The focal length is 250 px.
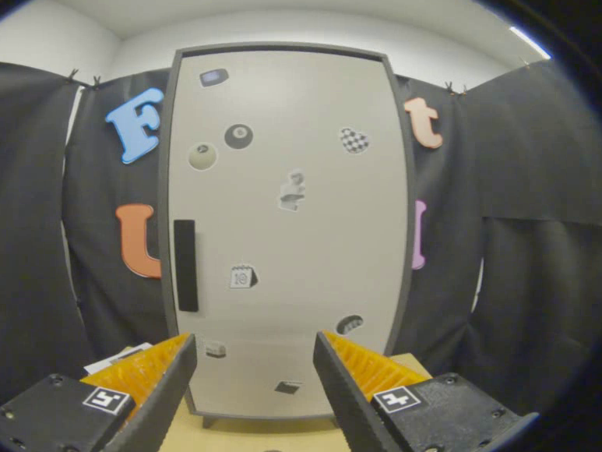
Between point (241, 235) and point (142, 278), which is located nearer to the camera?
point (241, 235)

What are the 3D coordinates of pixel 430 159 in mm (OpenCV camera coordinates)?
(786, -457, 1341)

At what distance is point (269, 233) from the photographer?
1.374 feet

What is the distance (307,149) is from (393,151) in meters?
0.17

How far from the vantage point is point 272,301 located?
0.42m

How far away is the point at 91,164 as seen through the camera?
80.4 cm

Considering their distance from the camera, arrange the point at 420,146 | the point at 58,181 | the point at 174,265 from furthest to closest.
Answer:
the point at 420,146, the point at 58,181, the point at 174,265

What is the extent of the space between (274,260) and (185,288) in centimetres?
16.7

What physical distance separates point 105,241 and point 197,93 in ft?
2.70

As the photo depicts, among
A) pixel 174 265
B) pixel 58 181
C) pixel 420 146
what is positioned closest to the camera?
pixel 174 265

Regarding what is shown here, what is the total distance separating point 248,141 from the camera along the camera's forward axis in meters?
0.41

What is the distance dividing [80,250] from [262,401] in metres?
0.98

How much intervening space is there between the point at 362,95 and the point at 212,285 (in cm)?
49.9

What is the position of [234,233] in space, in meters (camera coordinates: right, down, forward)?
(-0.109, 0.013, 0.411)

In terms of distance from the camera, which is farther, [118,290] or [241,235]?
[118,290]

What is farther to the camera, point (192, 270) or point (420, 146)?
point (420, 146)

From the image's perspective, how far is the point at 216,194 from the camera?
15.96 inches

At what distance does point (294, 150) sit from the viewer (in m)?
0.42

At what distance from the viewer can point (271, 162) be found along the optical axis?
415 millimetres

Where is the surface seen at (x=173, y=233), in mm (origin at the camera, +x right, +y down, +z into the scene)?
(-215, 12, 395)

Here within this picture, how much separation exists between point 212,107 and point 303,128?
16.9cm

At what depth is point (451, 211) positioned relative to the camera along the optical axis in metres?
1.38

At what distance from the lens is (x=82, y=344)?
0.70 m
